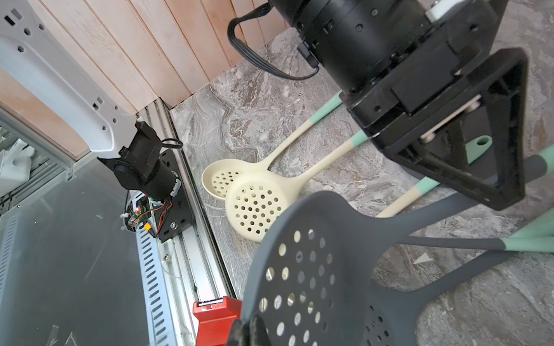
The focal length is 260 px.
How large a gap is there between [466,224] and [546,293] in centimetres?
8.2

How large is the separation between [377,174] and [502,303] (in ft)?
0.598

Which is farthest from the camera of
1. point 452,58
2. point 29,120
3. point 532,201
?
point 29,120

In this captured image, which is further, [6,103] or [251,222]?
[6,103]

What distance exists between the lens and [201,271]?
1.288 feet

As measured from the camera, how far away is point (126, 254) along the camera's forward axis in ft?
1.478

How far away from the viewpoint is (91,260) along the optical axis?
18.43 inches

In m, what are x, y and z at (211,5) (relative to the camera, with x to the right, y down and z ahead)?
(-0.154, -0.354, 0.596)

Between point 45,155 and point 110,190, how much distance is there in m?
0.218

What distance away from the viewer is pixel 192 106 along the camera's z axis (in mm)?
628

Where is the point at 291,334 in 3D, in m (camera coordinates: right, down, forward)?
(0.006, 0.065, 0.109)

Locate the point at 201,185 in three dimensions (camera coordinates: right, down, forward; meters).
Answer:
(-0.146, 0.023, 0.481)

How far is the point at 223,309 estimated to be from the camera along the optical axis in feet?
0.930

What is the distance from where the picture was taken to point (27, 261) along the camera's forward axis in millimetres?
523

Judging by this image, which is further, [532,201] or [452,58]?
[532,201]

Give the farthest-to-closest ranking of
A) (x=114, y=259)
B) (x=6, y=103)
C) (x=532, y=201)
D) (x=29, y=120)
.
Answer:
(x=29, y=120) → (x=6, y=103) → (x=114, y=259) → (x=532, y=201)

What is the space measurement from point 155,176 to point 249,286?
0.392m

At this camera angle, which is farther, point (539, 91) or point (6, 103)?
point (6, 103)

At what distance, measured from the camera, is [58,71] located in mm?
266

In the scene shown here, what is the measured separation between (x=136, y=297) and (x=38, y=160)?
665mm

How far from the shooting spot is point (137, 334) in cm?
36.4

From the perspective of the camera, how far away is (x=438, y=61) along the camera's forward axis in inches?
5.65

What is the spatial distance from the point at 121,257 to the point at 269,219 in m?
0.303
